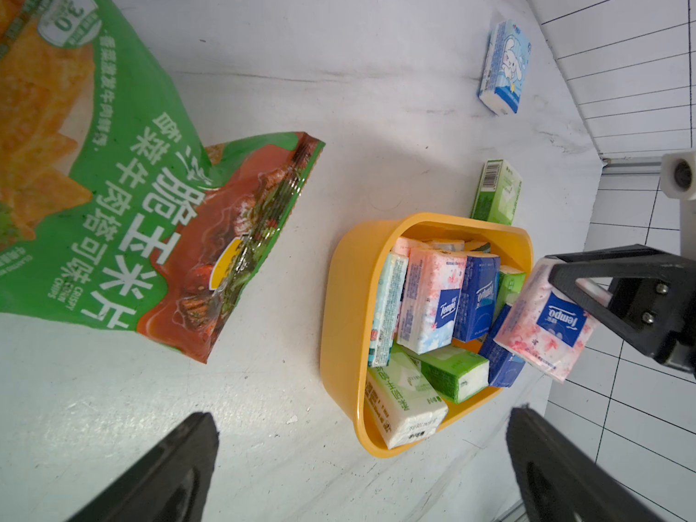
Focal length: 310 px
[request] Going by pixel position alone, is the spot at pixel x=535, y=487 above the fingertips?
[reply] no
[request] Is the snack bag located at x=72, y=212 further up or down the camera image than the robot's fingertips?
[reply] up
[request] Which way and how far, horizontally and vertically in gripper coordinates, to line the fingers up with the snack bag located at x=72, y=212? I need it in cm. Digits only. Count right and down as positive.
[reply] -9.8, -4.9
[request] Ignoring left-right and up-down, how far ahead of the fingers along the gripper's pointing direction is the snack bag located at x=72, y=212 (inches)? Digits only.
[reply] 1.6
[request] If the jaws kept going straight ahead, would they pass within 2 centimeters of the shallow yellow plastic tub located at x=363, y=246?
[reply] yes
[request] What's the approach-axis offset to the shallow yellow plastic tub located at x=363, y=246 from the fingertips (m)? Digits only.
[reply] 0.122
